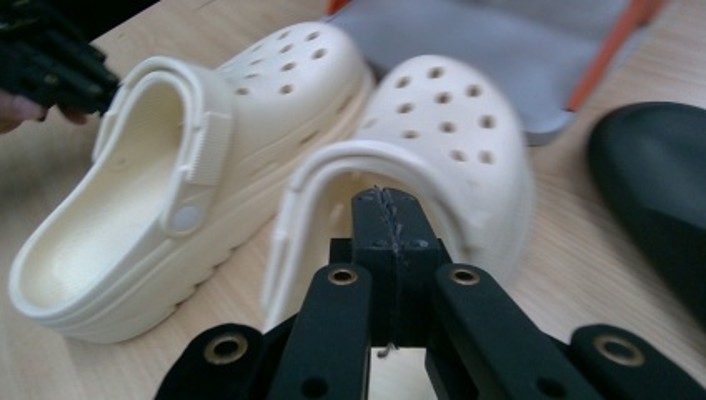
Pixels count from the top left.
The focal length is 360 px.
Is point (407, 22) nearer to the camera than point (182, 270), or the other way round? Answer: point (182, 270)
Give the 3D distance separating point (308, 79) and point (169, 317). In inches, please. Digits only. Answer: 6.8
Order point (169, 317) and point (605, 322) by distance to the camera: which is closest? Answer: point (605, 322)
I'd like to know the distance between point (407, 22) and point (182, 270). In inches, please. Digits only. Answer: 10.9
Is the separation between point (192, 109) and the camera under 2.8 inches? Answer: Nope
